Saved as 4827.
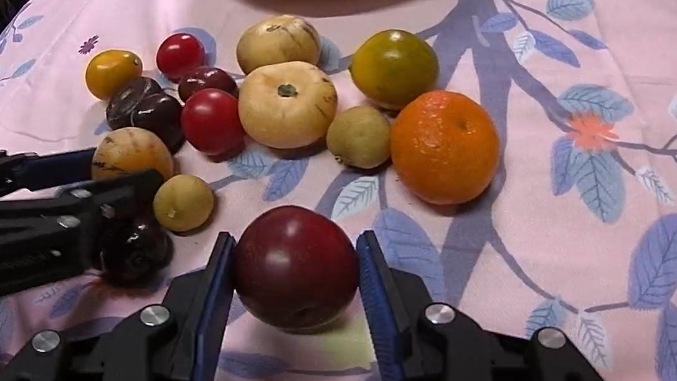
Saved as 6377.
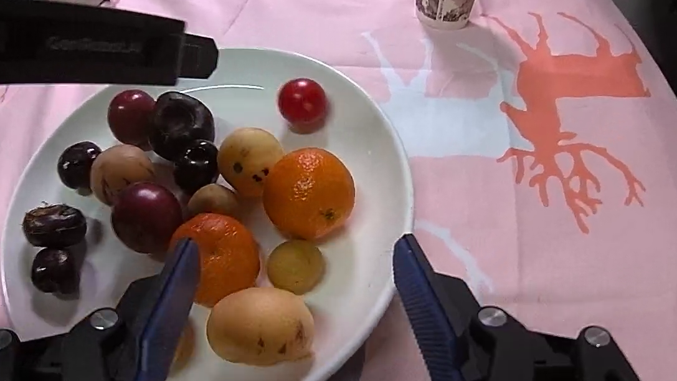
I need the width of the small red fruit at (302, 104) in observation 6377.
3.1 cm
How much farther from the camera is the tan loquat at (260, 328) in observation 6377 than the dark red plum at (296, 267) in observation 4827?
3.6 cm
